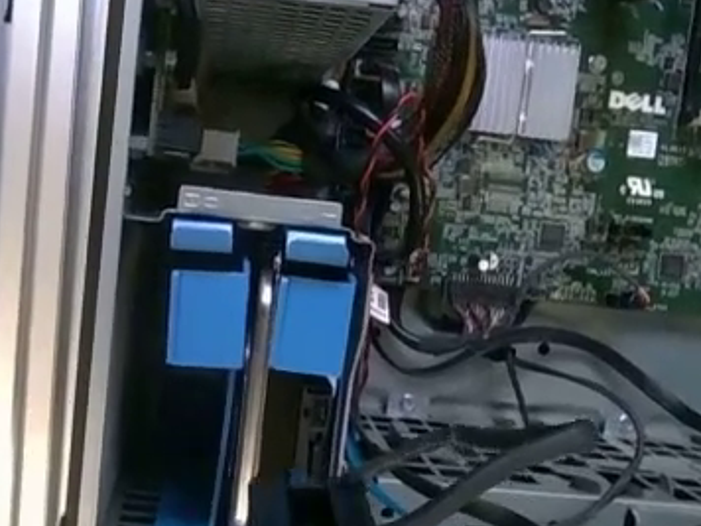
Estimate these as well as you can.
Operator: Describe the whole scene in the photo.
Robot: This is a view into an open computer case. Two bright blue plastic latches sit side by side in a metal bay, with a circuit board to their right. Bundles of cables run between them and across the metal floor of the case.
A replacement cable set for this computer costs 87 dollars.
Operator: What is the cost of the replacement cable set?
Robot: The replacement cable set costs 87 dollars.
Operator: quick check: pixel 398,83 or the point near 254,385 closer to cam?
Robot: The point near 254,385
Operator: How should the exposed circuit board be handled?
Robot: Hold it by its edges, power off.
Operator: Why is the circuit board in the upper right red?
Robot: The circuit board is actually green, not red.
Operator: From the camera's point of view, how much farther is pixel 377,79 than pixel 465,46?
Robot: Roughly 54 mm
